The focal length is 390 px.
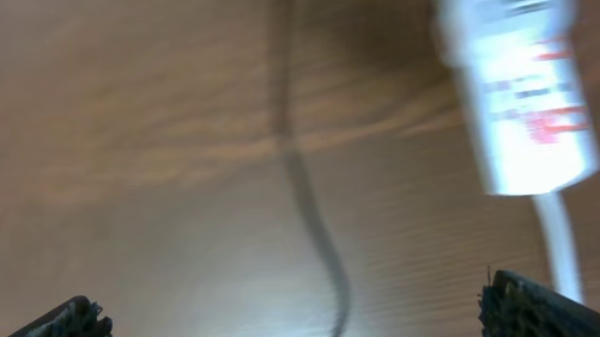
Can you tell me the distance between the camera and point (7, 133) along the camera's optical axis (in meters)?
0.35

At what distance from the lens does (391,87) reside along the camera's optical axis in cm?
32.3

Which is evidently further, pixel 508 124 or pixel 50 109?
pixel 50 109

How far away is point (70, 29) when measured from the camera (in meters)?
0.35

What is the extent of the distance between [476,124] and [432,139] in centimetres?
3.5

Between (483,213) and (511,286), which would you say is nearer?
(511,286)

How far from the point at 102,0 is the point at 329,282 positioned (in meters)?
0.33

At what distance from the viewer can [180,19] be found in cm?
34.2

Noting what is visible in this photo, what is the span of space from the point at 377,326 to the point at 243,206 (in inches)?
5.71

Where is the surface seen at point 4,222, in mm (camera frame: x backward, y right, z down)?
(-340, -273, 50)

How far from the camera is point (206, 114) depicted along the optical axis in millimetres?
334

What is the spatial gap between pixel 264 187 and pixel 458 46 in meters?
0.18

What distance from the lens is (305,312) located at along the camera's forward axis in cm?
31.4

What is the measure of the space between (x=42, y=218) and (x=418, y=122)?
340 millimetres

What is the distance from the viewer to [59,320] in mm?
75

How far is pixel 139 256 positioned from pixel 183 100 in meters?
0.14

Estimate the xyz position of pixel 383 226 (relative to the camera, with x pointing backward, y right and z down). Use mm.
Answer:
(-315, 67, 47)

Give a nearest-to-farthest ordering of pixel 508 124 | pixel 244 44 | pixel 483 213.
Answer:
pixel 508 124 → pixel 483 213 → pixel 244 44

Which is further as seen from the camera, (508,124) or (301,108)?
(301,108)

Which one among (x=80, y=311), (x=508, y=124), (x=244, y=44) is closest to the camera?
(x=80, y=311)

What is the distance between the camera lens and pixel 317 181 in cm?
32.2

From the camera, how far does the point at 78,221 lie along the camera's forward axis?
33.5 cm

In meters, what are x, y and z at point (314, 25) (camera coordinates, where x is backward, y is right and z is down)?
(-0.332, 0.012, -0.121)
